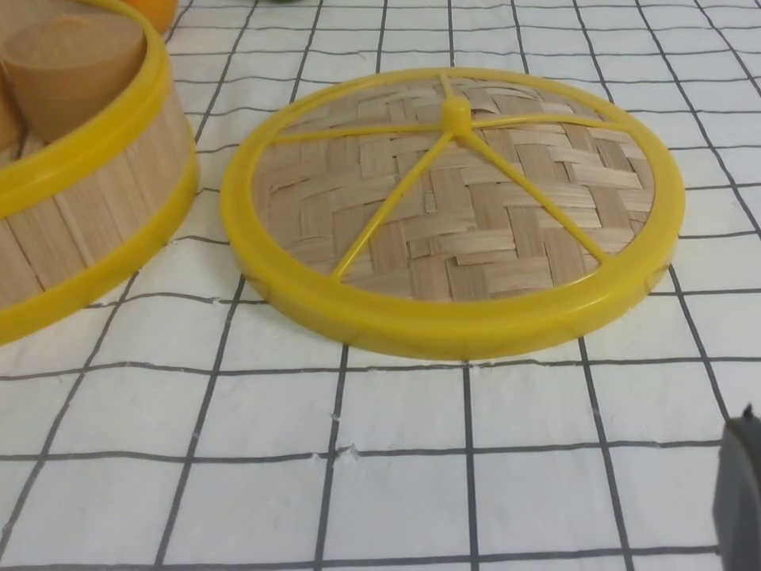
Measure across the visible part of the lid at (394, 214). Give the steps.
True size ~ 21.3 cm
Opposite edges: (221, 214), (683, 214)
Apparent size = 683 - 221 = 462 px
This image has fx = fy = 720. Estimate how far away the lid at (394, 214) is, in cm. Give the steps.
Distance from the camera = focal length * true size / apparent size = 720 * 21.3 / 462 = 33.2 cm
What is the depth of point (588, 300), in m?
0.290
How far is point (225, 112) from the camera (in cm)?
43.0
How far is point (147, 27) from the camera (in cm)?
35.3
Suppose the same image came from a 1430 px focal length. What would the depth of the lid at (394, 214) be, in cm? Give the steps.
Distance from the camera = focal length * true size / apparent size = 1430 * 21.3 / 462 = 65.9 cm
